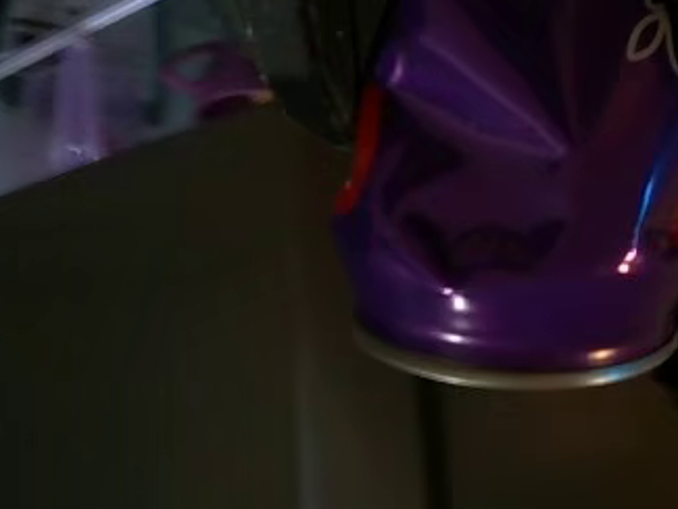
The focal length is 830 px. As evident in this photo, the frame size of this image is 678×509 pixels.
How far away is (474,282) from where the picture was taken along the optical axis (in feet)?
0.273

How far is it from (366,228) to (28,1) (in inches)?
36.61

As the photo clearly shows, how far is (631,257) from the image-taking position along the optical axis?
3.17 inches

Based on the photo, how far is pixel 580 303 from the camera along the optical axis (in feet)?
0.272

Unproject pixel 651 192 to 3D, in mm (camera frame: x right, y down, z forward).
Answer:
(31, -6, 80)

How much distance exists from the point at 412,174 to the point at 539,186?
0.043ft

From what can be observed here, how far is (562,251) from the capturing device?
81mm

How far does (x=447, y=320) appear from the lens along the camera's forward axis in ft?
0.282

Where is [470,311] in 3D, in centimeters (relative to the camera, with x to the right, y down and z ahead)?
(1.3, 0.6, 8.5)

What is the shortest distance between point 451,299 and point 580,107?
2.4 centimetres

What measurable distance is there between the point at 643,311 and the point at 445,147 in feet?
0.090

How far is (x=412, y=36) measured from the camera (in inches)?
3.34

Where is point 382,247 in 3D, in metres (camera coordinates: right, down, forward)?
(0.004, -0.001, 0.087)

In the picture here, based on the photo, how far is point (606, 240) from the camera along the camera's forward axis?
80 millimetres

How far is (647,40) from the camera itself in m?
0.081

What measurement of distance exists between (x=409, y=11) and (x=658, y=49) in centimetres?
2.6

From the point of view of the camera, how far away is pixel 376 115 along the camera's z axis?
0.088 metres
